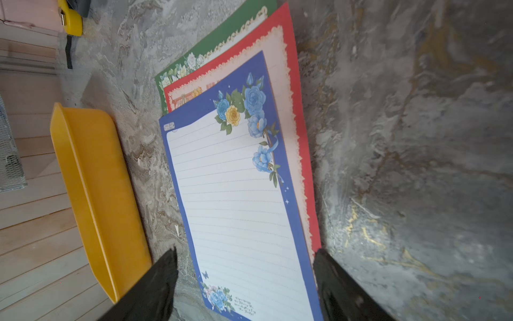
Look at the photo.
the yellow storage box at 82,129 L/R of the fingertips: Left
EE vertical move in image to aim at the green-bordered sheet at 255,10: Up
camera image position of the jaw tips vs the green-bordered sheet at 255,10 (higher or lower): Lower
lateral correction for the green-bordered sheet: 0.5 cm to the right
